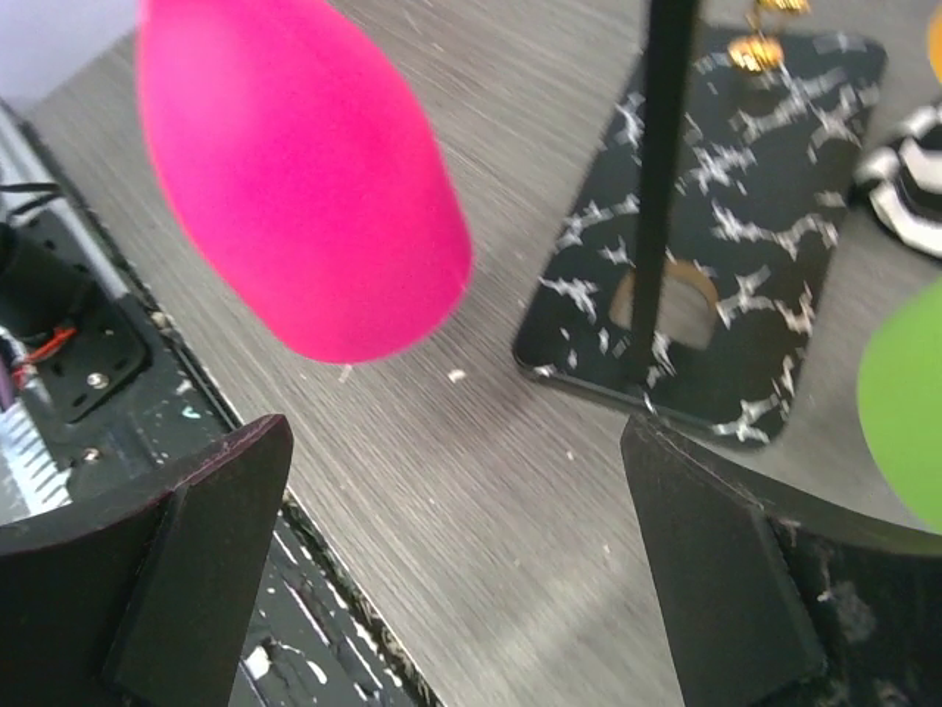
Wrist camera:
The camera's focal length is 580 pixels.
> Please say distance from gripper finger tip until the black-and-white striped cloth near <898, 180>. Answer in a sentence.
The distance separating the black-and-white striped cloth near <898, 180> from the fingertips is 29.9 cm.
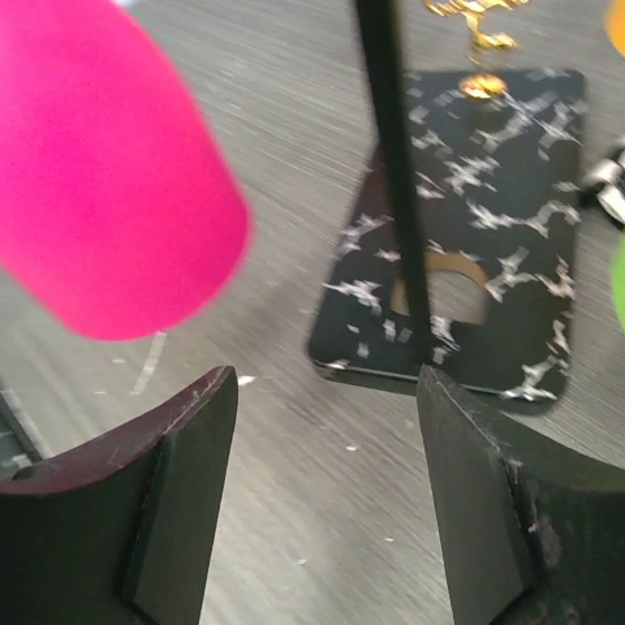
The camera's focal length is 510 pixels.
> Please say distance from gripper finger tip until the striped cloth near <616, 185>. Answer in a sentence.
The distance separating the striped cloth near <616, 185> from the fingertips is 25.1 cm.
